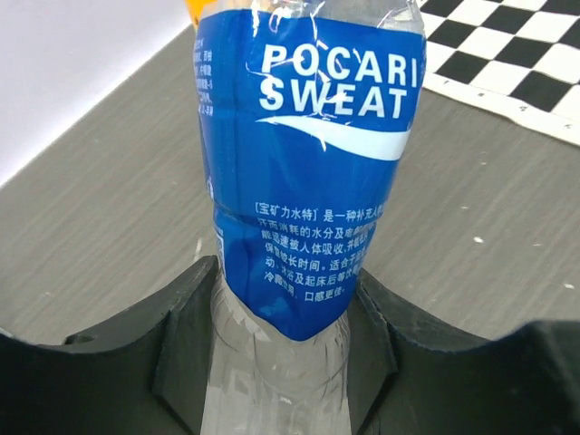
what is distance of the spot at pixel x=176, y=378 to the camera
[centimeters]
I'd say 8.7 centimeters.

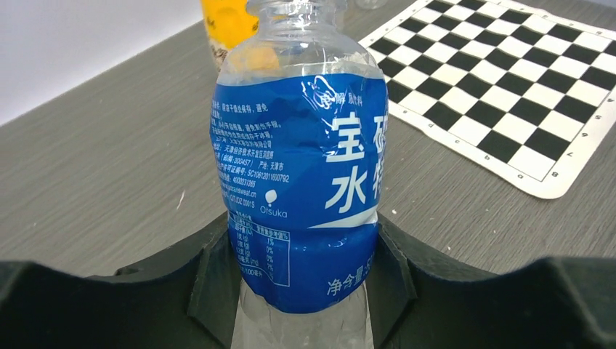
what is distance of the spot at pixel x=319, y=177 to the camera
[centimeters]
I'd say 8.4 centimeters.

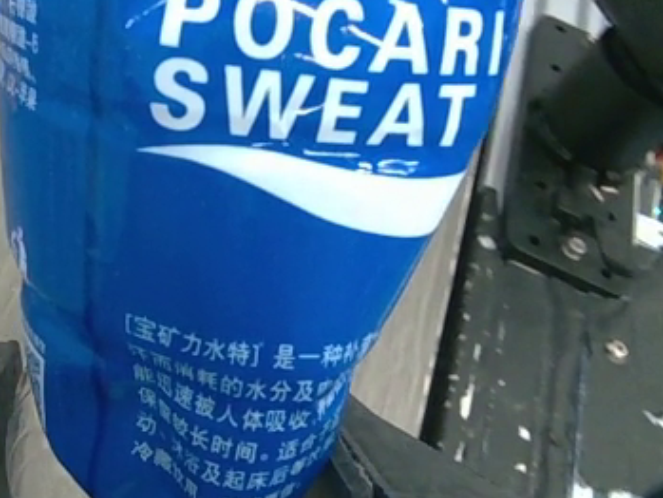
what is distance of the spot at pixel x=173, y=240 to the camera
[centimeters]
I'd say 7.5 centimeters.

